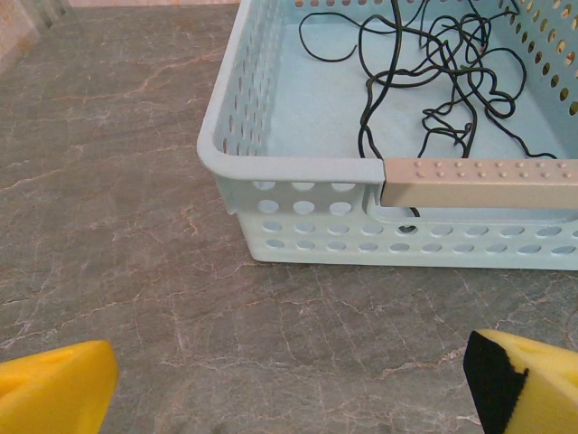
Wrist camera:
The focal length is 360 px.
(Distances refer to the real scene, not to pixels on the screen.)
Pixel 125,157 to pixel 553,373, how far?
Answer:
Best guess: 25.7 cm.
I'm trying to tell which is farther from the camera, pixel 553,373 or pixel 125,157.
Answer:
That's pixel 125,157.
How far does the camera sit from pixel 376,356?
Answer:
Roughly 16.1 cm from the viewpoint.
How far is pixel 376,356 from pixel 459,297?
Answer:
Roughly 5.2 cm.
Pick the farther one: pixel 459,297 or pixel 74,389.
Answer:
Pixel 459,297, by depth.
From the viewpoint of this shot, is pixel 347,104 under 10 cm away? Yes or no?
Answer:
no
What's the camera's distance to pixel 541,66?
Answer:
Depth: 25.0 cm.
